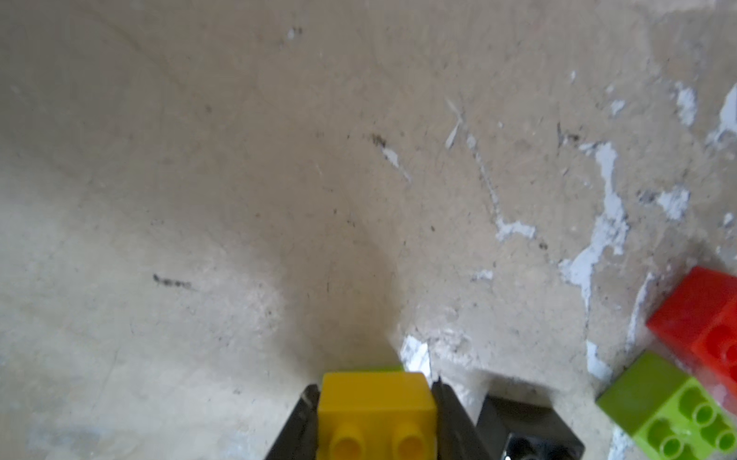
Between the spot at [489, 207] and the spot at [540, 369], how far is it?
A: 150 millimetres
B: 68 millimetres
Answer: B
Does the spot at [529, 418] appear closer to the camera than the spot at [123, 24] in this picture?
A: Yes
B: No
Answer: B
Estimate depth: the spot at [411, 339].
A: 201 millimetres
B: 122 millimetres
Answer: B
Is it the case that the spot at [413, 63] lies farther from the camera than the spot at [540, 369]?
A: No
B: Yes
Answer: A
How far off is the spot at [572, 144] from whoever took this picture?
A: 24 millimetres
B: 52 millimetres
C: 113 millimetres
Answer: C
